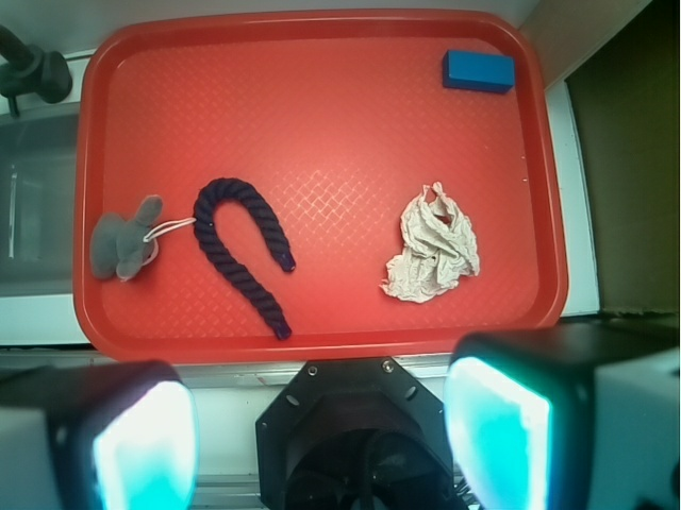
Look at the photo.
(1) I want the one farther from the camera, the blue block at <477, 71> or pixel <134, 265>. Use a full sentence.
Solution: Between the blue block at <477, 71> and pixel <134, 265>, the object deeper in the scene is the blue block at <477, 71>.
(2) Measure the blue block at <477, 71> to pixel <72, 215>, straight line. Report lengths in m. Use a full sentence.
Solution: The real-world distance between the blue block at <477, 71> and pixel <72, 215> is approximately 0.383 m.
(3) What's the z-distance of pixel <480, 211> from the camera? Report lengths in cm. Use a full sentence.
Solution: Pixel <480, 211> sits 30.0 cm from the camera.
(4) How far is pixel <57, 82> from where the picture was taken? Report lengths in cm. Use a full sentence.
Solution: Along the camera's viewing axis, pixel <57, 82> is 29.9 cm out.
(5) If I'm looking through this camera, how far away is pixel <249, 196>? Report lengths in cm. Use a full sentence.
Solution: The camera sees pixel <249, 196> at a depth of 29.0 cm.
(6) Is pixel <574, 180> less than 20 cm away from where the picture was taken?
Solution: Nope
